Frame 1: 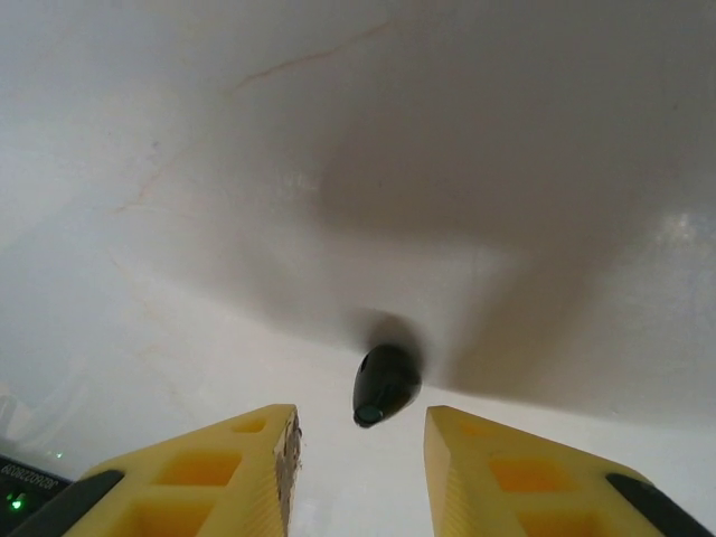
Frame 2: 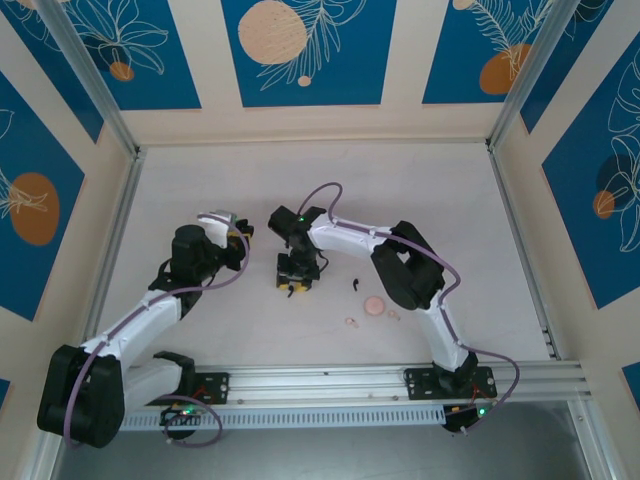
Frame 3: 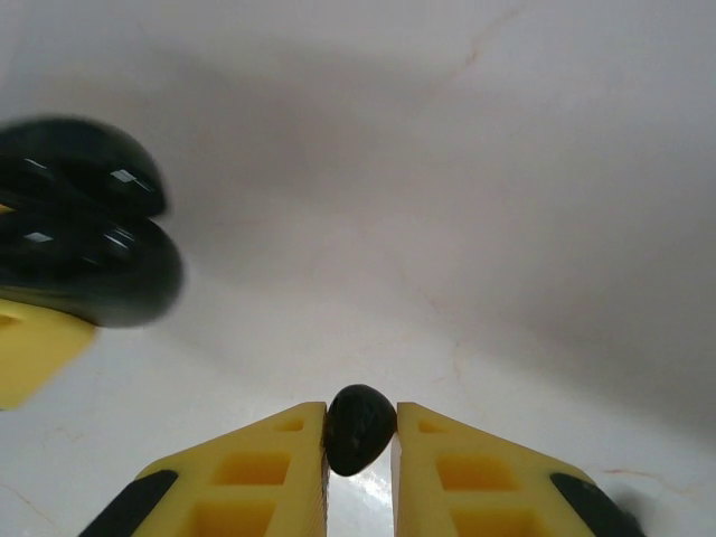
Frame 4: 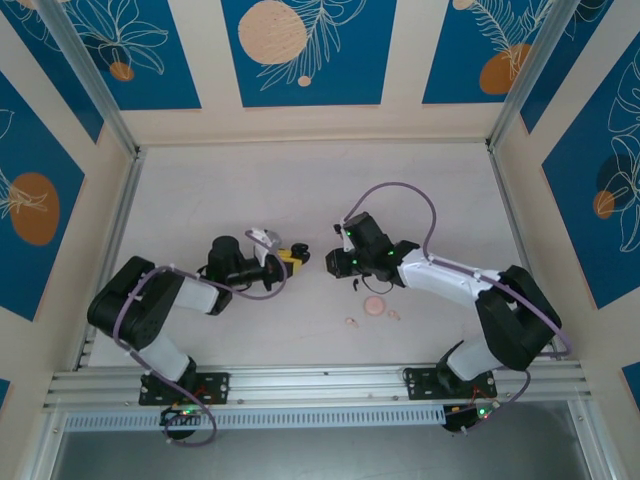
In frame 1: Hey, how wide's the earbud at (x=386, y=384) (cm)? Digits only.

1.4

